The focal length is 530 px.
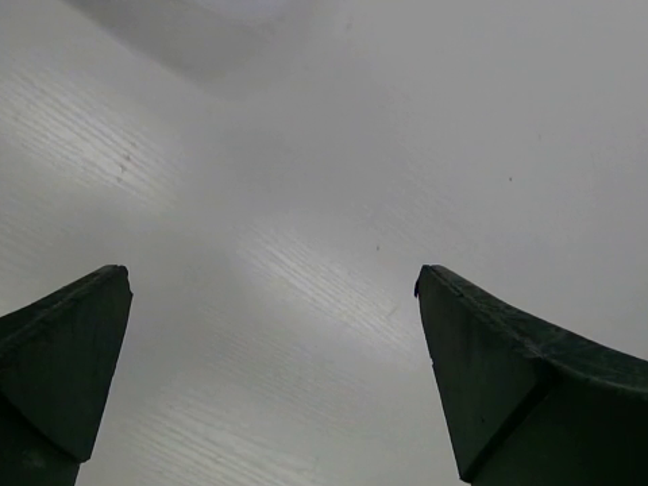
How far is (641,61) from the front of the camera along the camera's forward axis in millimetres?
474

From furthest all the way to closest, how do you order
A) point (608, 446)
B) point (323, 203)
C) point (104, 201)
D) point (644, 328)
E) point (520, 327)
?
point (644, 328) > point (323, 203) > point (104, 201) > point (520, 327) > point (608, 446)

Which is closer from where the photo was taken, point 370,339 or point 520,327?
point 520,327

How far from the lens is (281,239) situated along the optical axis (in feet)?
1.163

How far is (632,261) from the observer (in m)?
0.484

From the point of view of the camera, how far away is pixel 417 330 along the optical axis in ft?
1.315

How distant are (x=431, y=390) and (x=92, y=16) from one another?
1.136ft

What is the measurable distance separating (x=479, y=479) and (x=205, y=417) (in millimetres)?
266

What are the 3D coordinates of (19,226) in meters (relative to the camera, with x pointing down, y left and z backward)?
(-0.009, 0.175, -0.292)

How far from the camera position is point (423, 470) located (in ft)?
1.352

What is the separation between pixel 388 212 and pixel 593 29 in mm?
251

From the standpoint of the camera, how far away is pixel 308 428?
0.373 metres

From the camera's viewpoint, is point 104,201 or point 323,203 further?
point 323,203

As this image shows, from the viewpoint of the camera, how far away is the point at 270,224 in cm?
35.1

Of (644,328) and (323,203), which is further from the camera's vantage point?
(644,328)

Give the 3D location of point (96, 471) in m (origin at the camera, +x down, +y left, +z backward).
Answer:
(0.140, 0.139, -0.320)

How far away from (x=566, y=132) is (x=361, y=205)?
0.199 meters

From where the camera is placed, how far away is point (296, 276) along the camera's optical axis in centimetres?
36.0

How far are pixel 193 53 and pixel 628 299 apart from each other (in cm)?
42.3

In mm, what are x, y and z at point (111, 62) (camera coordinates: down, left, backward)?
(-108, 127, -304)

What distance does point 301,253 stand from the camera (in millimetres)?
360

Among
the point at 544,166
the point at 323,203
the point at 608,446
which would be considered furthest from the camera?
the point at 544,166

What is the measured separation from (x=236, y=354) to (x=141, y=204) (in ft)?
0.379
